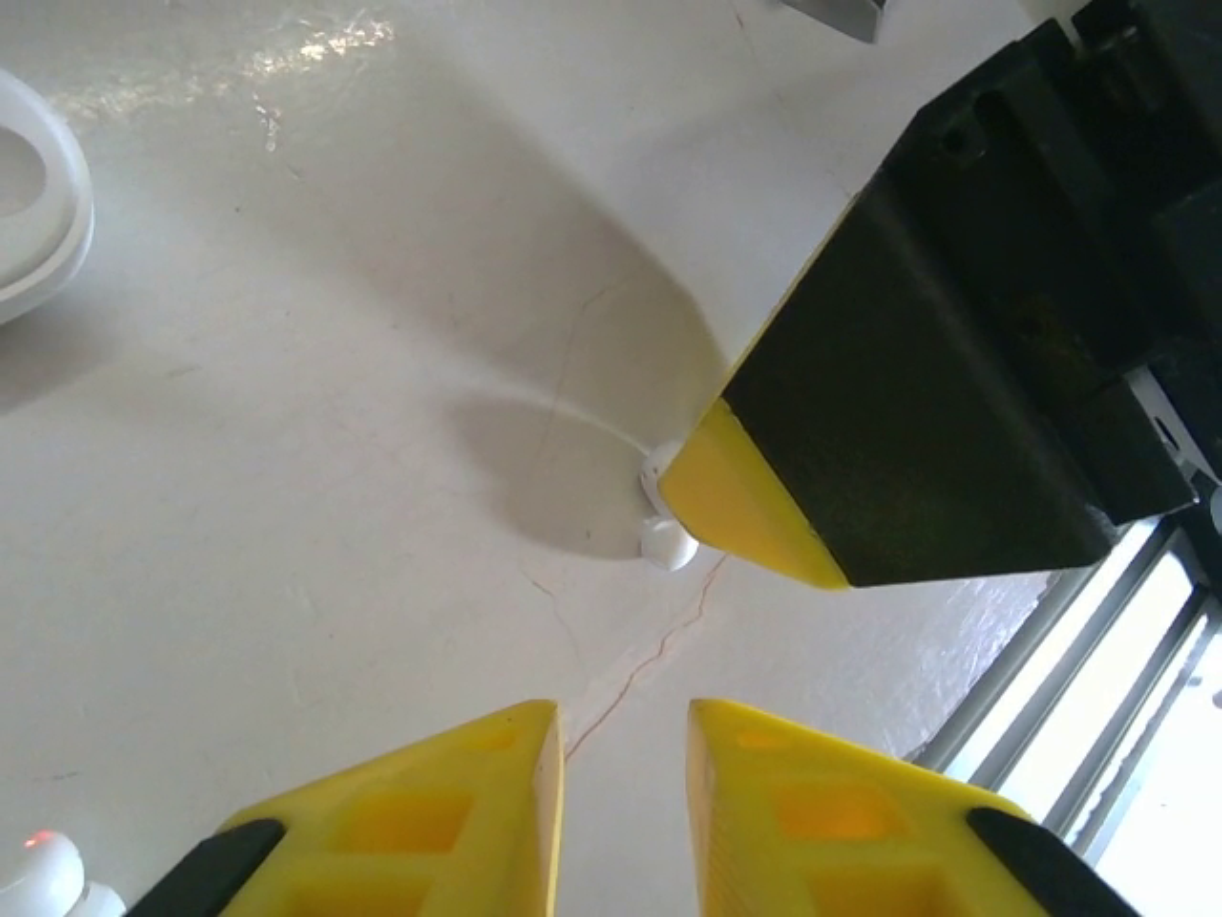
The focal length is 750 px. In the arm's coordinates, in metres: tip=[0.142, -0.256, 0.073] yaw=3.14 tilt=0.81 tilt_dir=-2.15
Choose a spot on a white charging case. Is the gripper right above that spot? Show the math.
White charging case: pixel (29, 190)
Spot straight below the gripper: (471, 695)
Error right in the picture ≈ -0.075 m
Error up in the picture ≈ 0.076 m
Picture right, in the arm's axes = (cos(yaw), sin(yaw)) = (cos(3.14), sin(3.14)) = (-1.000, 0.002)
Picture up, in the arm's axes = (-sin(yaw), cos(yaw)) = (-0.002, -1.000)
Move = error right × picture right + error up × picture up = -0.075 × (-1.000, 0.002) + 0.076 × (-0.002, -1.000) = (0.075, -0.076) m
Goal = tip + move = (0.142, -0.256) + (0.075, -0.076) = (0.217, -0.332) m
Length of the move = √(0.075² + (-0.076)²) = 0.107 m
Lined up (within 0.02 m)? 0.107 ≥ 0.02, so no
